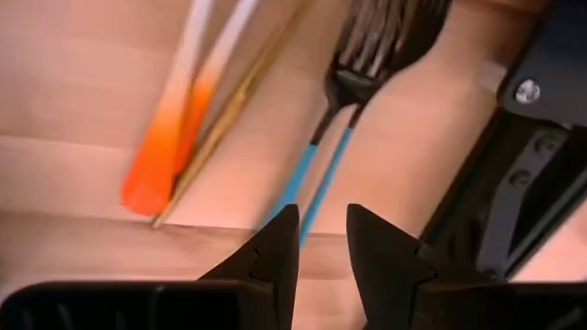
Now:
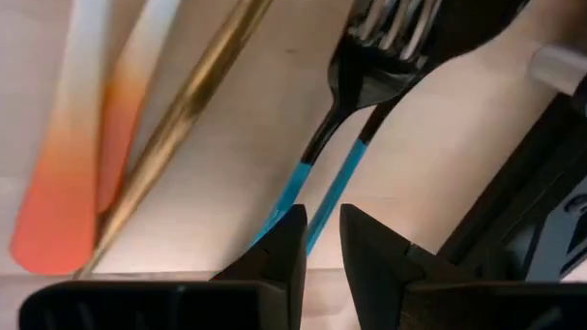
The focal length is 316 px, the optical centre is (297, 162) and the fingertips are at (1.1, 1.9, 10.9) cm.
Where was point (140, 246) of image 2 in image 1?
[198, 203]
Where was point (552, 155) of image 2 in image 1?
[499, 142]
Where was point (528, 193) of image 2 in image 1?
[484, 172]
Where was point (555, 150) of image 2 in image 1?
[501, 138]
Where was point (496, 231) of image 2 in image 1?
[463, 205]
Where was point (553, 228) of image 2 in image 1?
[502, 198]
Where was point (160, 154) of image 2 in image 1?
[216, 136]
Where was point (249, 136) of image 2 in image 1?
[274, 125]
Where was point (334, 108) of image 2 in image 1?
[328, 107]
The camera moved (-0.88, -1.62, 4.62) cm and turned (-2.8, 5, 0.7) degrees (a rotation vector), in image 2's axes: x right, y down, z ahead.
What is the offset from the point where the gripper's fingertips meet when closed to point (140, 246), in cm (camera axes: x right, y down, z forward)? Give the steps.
Match in image 1: (198, 203)
Lens distortion: small
Corrected for the turn = (198, 203) rotated by (2.8, -5, -0.7) degrees = (168, 190)
Parallax in y = 190 - 246 = -56 px
Pixels from centre = 190 - 162 = 28 px
Depth = (focal length · move down - pixels from centre · move ahead) / parallax = (316 · (-1.62) - 28 · 4.62) / (-56) = (-511.92 - 129.36) / (-56) = -641.28 / (-56) = 11.5 cm
Right of the camera = (x - centre x) · depth / focal length = (140 - 297) · 11.5 / 316 = -5.7 cm
Down from the camera = (y - centre y) · depth / focal length = (246 - 162) · 11.5 / 316 = 3.1 cm
From the fingertips = (right, down, depth) - fingertips = (-5.7, 3.1, 11.5) - (1.1, 1.9, 10.9) = (-6.8, 1.2, 0.6) cm
Between the fingers? no
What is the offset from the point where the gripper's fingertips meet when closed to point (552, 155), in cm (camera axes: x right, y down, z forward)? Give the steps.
Match in image 1: (499, 142)
Lens distortion: small
Corrected for the turn = (499, 142) rotated by (2.8, -5, -0.7) degrees = (463, 126)
Parallax in x = 463 - 552 = -89 px
Pixels from centre = 463 - 297 = 166 px
Depth = (focal length · move right - pixels from centre · move ahead) / parallax = (316 · (-0.88) - 166 · 4.62) / (-89) = (-278.08 - 766.92) / (-89) = -1045 / (-89) = 11.7 cm
Right of the camera ≈ 9.6 cm
Down from the camera ≈ -0.3 cm
From the fingertips = (right, down, depth) - fingertips = (9.6, -0.3, 11.7) - (1.1, 1.9, 10.9) = (8.5, -2.2, 0.8) cm
Between the fingers? no
